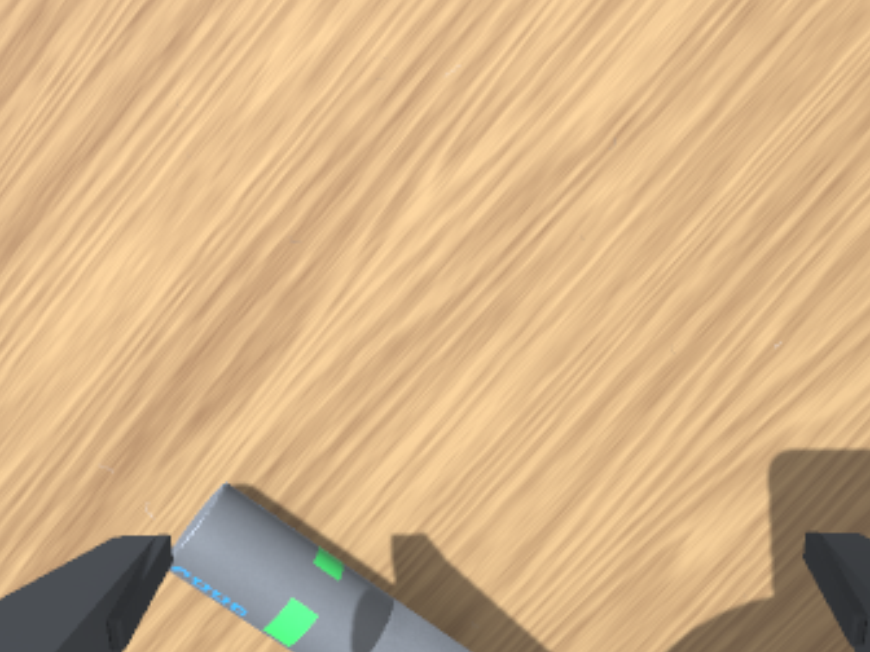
Prompt: Tell me the gap between the fingertips and the battery.
[a] 0.077 m [b] 0.158 m
Response: [a]

Prompt: Next target the spot at pixel x=482, y=1: what gripper-frame move gets the fingertips there?
[a] left 0.001 m, then up 0.072 m, then forward 0.080 m [b] left 0.001 m, then down 0.072 m, then forward 0.080 m
Response: [a]

